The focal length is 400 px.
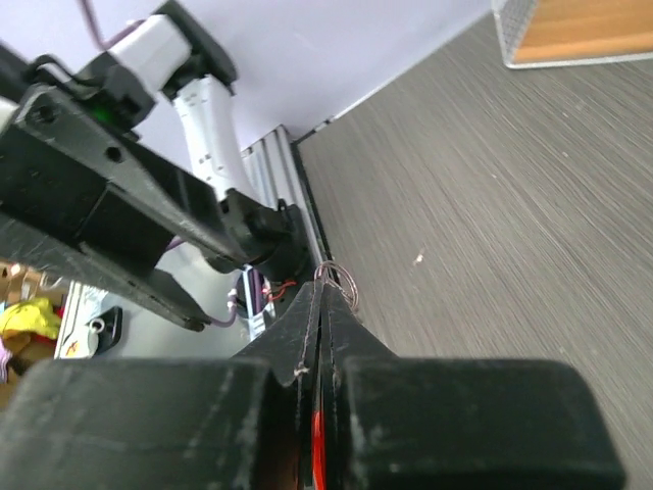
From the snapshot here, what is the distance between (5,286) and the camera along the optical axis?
222.2 centimetres

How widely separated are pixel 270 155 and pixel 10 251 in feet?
1.76

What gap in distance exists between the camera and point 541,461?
0.097ft

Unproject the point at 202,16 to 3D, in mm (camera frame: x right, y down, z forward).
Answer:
(-182, -330, 574)

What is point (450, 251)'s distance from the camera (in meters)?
0.43

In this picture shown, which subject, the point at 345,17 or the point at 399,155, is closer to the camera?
the point at 399,155

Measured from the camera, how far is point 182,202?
21.2cm

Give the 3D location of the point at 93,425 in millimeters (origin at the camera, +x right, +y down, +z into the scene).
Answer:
(-18, 14, 31)

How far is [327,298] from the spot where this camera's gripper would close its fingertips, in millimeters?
26

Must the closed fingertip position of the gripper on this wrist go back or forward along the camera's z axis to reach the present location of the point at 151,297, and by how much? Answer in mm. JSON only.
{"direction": "forward", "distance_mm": 43}

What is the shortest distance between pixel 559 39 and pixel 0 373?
105.45 inches

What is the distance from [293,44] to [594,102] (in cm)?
43.4

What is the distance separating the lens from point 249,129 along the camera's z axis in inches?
28.74

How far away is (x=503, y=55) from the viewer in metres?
0.50

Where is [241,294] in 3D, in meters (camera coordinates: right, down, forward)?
(-0.125, 0.072, 0.574)

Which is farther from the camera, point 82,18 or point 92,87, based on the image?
point 82,18

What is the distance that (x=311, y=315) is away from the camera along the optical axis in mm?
106

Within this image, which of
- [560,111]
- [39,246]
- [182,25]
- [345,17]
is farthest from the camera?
[345,17]

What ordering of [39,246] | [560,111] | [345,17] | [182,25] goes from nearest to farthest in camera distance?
[39,246] → [560,111] → [182,25] → [345,17]

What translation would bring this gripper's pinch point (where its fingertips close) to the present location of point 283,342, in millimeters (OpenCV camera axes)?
(-7, 4, -61)

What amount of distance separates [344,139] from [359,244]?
201 millimetres

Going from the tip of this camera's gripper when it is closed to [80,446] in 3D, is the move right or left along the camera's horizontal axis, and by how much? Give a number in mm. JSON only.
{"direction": "left", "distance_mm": 16}

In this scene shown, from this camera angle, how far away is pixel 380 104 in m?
0.62

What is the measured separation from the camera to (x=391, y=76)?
713 mm

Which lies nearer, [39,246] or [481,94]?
[39,246]

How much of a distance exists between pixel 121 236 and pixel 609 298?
375 millimetres

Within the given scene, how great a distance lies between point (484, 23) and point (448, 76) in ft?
0.33
